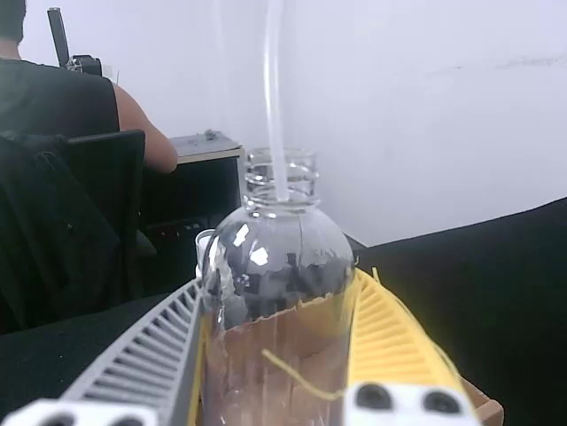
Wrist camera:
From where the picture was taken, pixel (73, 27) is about 168.4 cm away.
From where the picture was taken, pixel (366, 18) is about 103.7 cm away.
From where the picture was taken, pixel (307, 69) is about 134.3 cm away.
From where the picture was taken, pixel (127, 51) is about 173.8 cm away.
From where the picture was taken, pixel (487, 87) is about 75.8 cm away.
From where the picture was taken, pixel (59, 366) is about 36.9 cm away.
